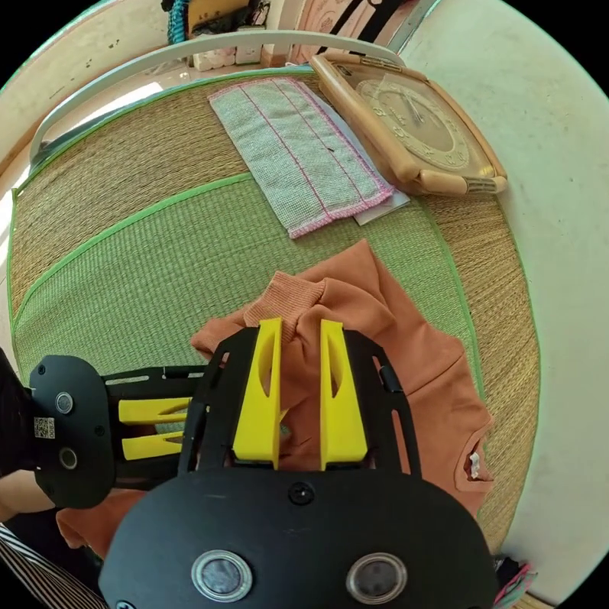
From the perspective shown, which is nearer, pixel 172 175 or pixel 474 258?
pixel 172 175

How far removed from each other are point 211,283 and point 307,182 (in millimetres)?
242

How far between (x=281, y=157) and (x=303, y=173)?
5.3cm

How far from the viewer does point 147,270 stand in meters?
0.30

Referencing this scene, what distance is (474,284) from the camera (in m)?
0.43

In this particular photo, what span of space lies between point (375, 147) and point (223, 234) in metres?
0.32

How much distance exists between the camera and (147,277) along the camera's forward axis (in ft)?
0.99

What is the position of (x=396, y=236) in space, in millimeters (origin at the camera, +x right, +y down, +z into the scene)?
(179, -136, 392)

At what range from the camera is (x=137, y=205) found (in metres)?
0.31

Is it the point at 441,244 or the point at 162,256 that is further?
the point at 441,244

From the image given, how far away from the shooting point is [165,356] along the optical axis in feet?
0.97

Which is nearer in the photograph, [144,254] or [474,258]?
[144,254]

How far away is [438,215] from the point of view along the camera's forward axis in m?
0.42

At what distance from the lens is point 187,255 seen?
319 millimetres

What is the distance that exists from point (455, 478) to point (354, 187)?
641 millimetres

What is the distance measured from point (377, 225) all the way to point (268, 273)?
0.741ft

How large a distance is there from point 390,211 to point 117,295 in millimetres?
524

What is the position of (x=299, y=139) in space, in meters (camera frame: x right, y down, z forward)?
(-0.008, -0.327, 0.360)

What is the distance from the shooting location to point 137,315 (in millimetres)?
293

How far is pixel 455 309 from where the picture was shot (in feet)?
1.33

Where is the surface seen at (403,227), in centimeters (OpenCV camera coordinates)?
(19.9, -15.9, 39.7)
